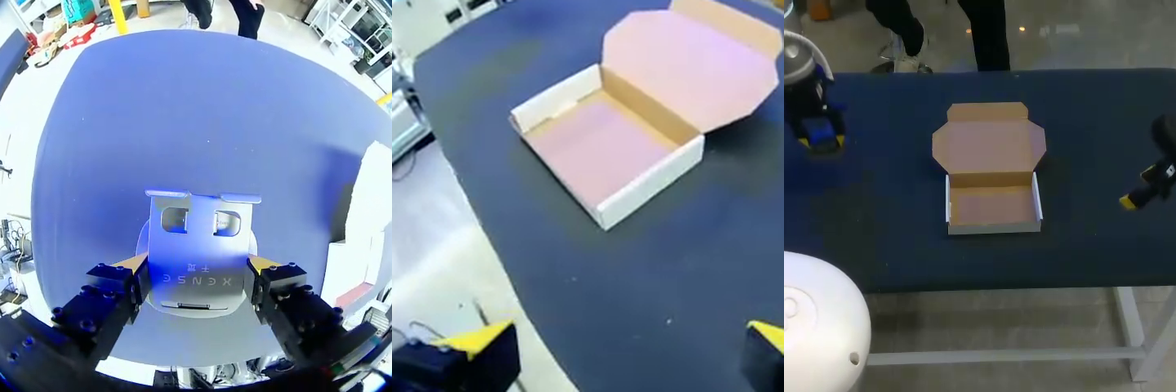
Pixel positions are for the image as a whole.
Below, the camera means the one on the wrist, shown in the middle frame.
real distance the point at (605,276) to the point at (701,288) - 3.7 inches
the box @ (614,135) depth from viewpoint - 16.2 inches
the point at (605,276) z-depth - 12.4 inches
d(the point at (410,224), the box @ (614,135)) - 54.4 inches
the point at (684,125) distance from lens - 14.0 inches
